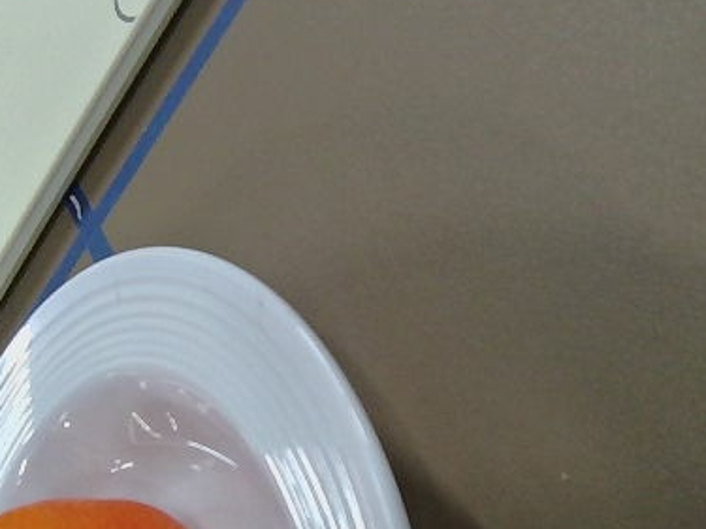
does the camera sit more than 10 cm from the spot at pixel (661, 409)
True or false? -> true
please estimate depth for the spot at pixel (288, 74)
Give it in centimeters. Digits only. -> 26.6
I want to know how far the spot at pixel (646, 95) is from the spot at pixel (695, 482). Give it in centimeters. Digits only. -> 7.9
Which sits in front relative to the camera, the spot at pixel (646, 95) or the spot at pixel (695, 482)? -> spot at pixel (695, 482)
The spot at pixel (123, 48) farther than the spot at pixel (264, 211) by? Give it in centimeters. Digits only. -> 5.5
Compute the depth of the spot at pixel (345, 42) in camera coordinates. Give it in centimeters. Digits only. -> 25.3
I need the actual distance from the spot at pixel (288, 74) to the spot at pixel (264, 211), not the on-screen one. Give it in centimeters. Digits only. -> 4.4
